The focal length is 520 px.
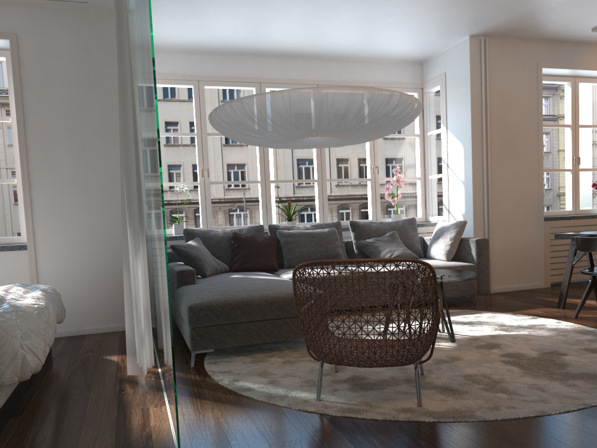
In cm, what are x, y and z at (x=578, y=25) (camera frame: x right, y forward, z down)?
(291, 562, -205)

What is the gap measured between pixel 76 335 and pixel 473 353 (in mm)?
3287

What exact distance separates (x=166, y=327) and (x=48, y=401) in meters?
1.06

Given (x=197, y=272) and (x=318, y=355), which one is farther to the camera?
(x=197, y=272)

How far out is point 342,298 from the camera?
7.75 feet

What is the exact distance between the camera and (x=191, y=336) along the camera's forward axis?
3.31 meters

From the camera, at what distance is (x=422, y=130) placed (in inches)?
262

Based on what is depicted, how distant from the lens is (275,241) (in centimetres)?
529

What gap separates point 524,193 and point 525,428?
4352mm

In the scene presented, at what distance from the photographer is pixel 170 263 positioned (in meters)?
5.01

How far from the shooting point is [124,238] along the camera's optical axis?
299cm

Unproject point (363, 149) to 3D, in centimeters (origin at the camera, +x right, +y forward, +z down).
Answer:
(677, 5546, -775)

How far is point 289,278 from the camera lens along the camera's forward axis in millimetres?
4603

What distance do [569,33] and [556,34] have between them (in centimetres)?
15

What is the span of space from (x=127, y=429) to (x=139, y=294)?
875mm

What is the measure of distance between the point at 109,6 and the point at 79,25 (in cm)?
30

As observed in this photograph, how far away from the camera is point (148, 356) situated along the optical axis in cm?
312

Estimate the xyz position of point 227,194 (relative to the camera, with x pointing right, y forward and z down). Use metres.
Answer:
(-8.03, 59.81, -3.32)

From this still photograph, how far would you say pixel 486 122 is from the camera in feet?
19.1

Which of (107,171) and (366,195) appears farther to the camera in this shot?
(366,195)

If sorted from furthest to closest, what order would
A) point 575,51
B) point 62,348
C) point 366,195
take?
point 366,195 → point 575,51 → point 62,348

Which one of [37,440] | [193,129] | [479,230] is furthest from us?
[193,129]

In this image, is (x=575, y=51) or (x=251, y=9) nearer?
(x=251, y=9)
